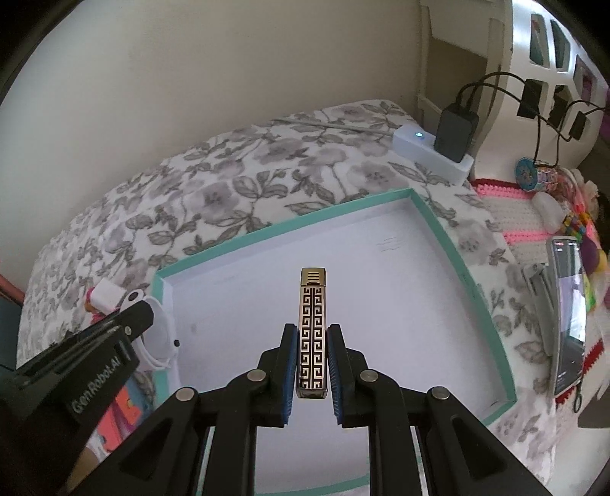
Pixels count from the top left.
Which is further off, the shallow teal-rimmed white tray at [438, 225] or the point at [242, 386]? the shallow teal-rimmed white tray at [438, 225]
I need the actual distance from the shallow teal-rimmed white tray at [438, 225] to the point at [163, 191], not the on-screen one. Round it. 0.41m
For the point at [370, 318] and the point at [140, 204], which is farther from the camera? the point at [140, 204]
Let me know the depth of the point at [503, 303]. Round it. 0.17m
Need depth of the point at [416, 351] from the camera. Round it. 0.17m
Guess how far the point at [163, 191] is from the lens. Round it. 0.33m
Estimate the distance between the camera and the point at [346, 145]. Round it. 0.30m
